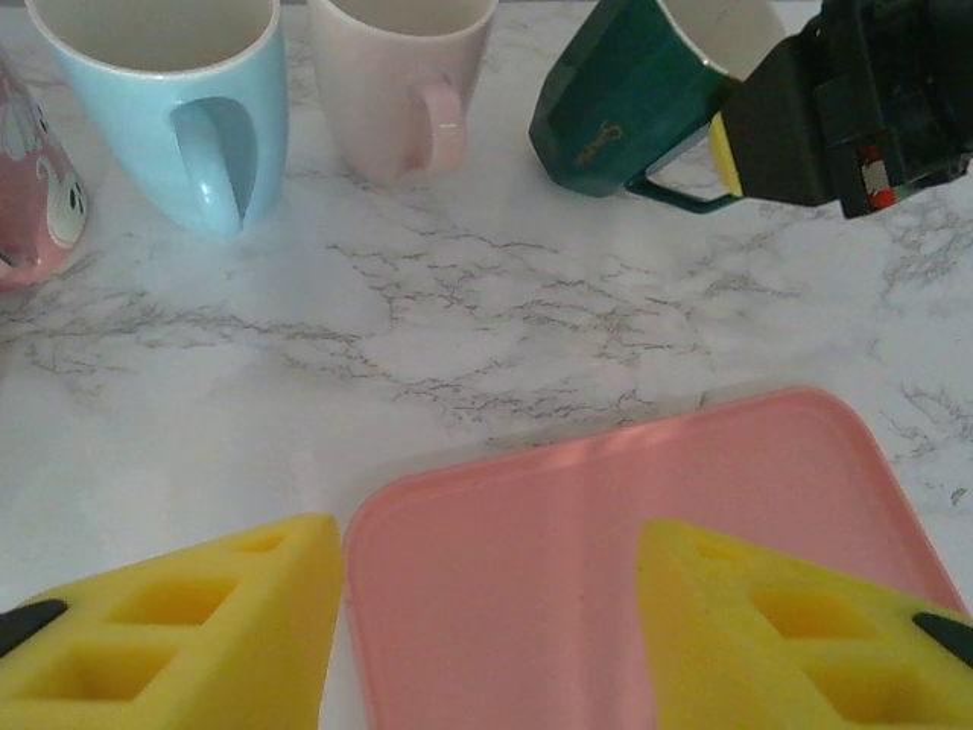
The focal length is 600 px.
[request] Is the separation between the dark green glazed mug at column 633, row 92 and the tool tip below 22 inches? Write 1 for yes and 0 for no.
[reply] 1
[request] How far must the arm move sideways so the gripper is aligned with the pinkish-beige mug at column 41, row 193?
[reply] left: 7.2 inches
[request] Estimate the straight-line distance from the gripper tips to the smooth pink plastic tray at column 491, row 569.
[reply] 6.4 inches
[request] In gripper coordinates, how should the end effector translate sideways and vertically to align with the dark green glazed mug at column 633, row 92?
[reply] right: 2.3 inches, then up: 1.9 inches
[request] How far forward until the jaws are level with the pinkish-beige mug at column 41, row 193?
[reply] 6.6 inches
